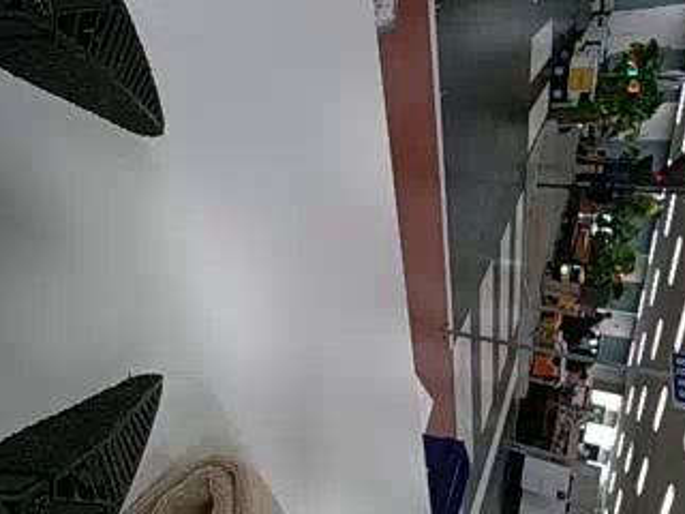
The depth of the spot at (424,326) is 328.9 cm.
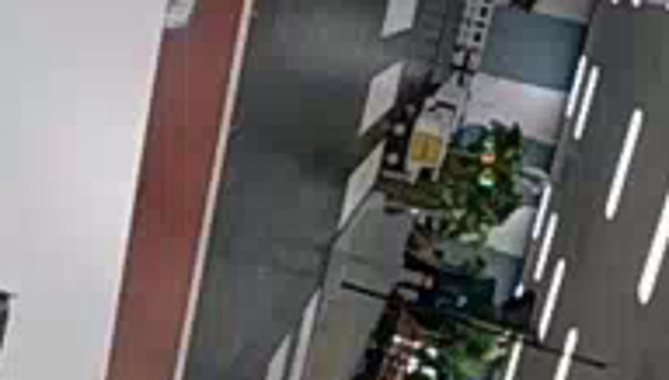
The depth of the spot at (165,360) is 340.4 cm.
